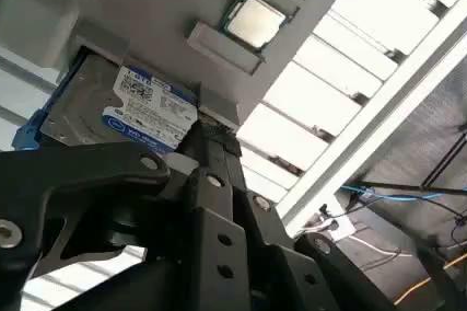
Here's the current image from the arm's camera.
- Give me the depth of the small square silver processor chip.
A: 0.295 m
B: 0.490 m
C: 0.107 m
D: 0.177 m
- A
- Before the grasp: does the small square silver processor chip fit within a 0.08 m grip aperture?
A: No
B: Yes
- B
